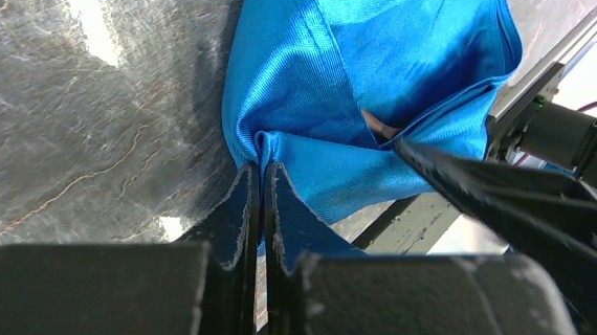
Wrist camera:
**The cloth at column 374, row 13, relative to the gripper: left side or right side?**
right

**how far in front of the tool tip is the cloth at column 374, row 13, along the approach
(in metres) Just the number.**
0.075

